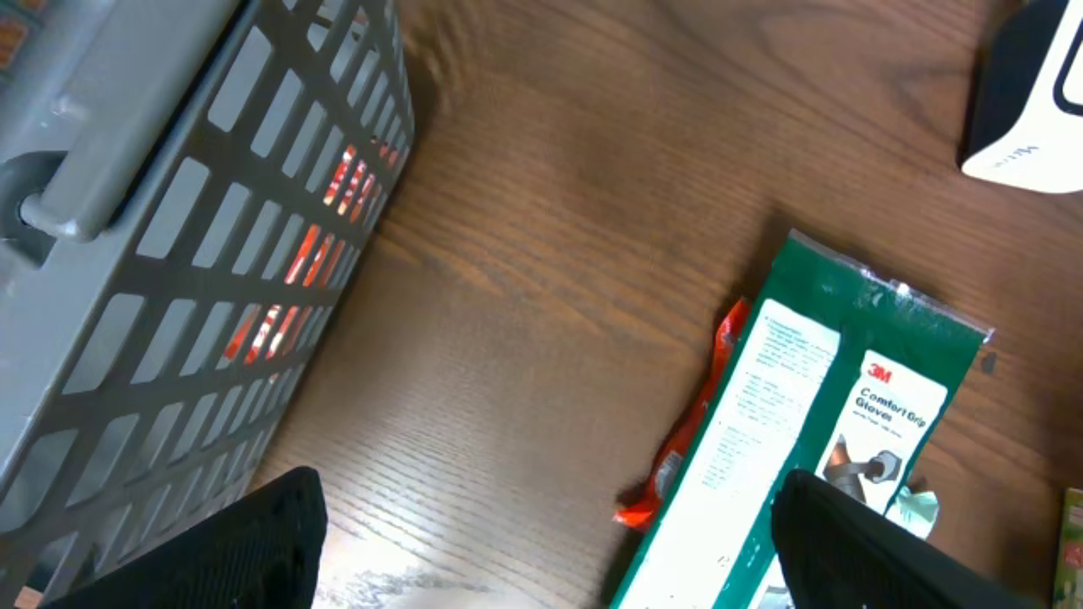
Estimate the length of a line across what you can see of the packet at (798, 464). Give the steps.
True size ≈ 12.1 cm
Opposite edges: (708, 421), (885, 506)
Apparent size = sqrt((885 - 708)^2 + (506 - 421)^2) = 196 px
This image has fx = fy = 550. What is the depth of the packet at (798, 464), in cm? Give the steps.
Depth = focal length * true size / apparent size = 550 * 12.1 / 196 = 34.0 cm
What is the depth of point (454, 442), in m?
0.364
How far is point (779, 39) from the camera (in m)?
0.391
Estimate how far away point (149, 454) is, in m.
0.182
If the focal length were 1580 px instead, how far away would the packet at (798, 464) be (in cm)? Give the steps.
Depth = focal length * true size / apparent size = 1580 * 12.1 / 196 = 97.5 cm
